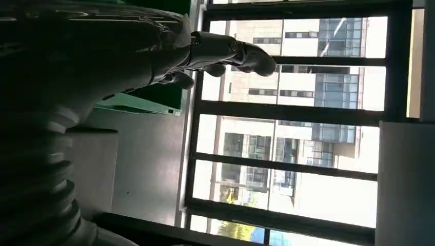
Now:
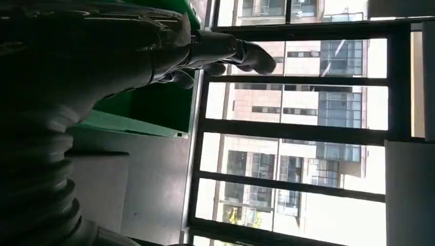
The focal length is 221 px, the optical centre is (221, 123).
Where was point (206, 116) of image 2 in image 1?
[202, 98]
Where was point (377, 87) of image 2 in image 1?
[375, 68]
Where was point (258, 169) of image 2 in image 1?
[255, 151]
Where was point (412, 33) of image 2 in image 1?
[414, 11]
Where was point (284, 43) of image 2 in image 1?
[282, 23]
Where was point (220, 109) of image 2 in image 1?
[216, 91]
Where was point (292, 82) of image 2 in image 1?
[289, 62]
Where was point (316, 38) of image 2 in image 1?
[315, 16]
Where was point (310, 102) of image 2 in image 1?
[307, 84]
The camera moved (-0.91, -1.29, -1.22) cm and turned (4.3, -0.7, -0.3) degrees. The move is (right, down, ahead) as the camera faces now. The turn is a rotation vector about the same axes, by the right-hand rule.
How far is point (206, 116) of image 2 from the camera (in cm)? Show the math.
Match in image 1: (202, 98)
Lens distortion: small
With the camera's turn undone = (202, 98) rotated by (-4.3, 0.7, 0.3) degrees = (205, 115)
Parallax in x = 205 - 206 = -1 px, too small to triangulate
Depth by eye ≈ 238.4 cm
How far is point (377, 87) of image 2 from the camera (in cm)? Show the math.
Match in image 1: (375, 68)
Lens distortion: small
With the camera's turn undone = (375, 68) rotated by (-4.3, 0.7, 0.3) degrees = (377, 86)
Parallax in y = 86 - 87 = -1 px, too small to triangulate
Depth by eye ≈ 197.0 cm
